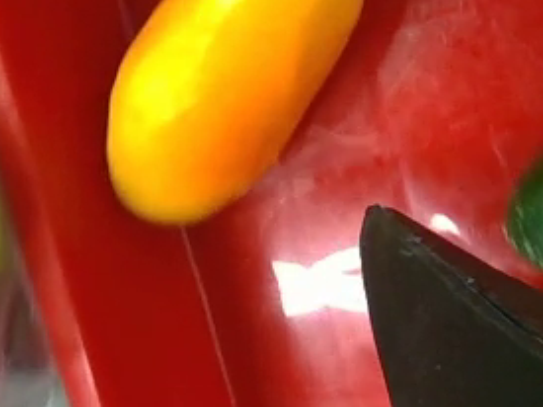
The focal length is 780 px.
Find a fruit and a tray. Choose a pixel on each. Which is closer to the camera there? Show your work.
Fruit: at (220, 76), depth: about 22.1 cm
Tray: at (216, 352), depth: about 29.6 cm
Comparison: 22.1 < 29.6
Closer: fruit
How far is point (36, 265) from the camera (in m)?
0.237
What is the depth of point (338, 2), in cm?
21.9
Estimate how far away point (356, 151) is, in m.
0.265
